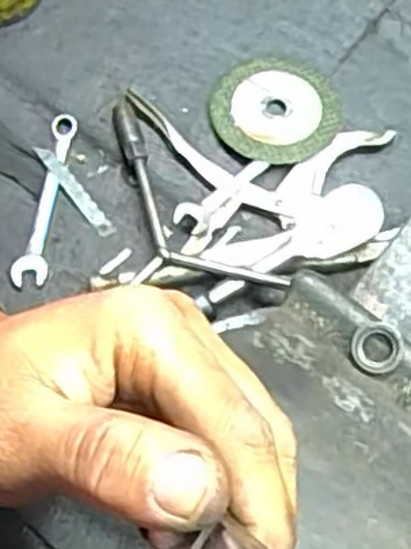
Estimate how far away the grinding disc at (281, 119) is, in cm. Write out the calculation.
Edges: (208, 112), (340, 113)
Actual size parallel to the image plane ≈ 10.2 cm
Size in the image = √((340 − 208)² + (113 − 112)²) = 132 px
Focal length ≈ 820 px
Distance from the camera = focal length × actual size ÷ size in the image = 820 × 10.2 ÷ 132 = 63.4 cm
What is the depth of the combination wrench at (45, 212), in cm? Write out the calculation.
Edges: (56, 116), (20, 290)
Actual size parallel to the image plane ≈ 13.6 cm
Size in the image = √((56 − 20)² + (290 − 116)²) = 178 px
Distance from the camera = focal length × actual size ÷ size in the image = 820 × 13.6 ÷ 178 = 62.7 cm
